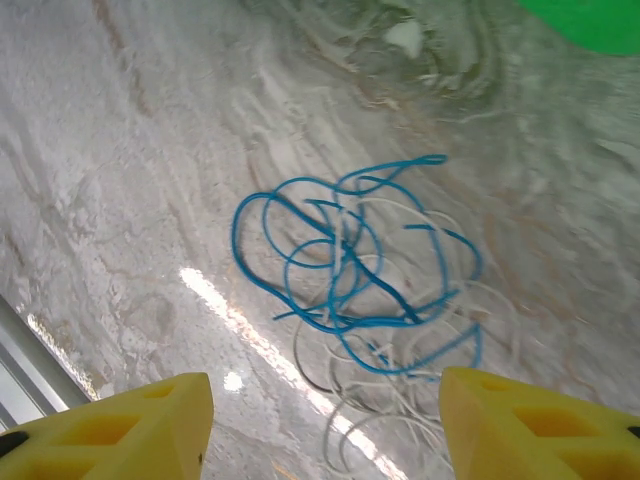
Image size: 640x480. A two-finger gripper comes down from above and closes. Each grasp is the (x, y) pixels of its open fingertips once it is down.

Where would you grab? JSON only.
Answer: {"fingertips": [[297, 352], [313, 270]]}

